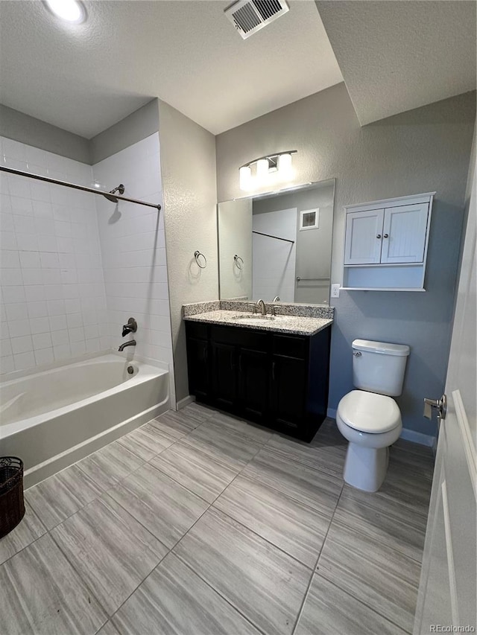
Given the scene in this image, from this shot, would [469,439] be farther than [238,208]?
No

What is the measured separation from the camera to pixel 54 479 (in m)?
1.61

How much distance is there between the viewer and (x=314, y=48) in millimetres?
1552

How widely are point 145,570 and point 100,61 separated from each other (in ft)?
9.46

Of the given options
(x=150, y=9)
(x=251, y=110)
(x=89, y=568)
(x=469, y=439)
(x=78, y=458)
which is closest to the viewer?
(x=469, y=439)

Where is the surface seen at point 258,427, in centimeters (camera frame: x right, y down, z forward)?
(17, 93, 211)

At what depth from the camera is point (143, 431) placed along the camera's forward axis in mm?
2094

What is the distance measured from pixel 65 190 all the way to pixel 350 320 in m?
2.91

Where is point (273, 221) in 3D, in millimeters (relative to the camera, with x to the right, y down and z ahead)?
(333, -905, 2348)

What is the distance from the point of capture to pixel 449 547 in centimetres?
53

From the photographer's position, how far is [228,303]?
8.90ft

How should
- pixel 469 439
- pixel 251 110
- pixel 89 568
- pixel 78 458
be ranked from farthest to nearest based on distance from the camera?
pixel 251 110 > pixel 78 458 > pixel 89 568 > pixel 469 439

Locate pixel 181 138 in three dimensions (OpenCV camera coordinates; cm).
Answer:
(-50, -157, 219)

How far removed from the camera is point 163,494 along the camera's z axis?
1490mm

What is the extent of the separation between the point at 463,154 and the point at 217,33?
1.64 metres

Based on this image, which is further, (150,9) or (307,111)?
(307,111)

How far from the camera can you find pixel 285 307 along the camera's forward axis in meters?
2.33

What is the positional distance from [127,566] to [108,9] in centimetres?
275

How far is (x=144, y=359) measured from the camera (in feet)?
8.32

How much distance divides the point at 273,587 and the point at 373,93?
2581 mm

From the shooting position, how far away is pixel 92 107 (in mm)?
2088

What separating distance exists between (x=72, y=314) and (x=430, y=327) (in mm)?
3153

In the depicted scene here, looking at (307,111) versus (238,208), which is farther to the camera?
(238,208)
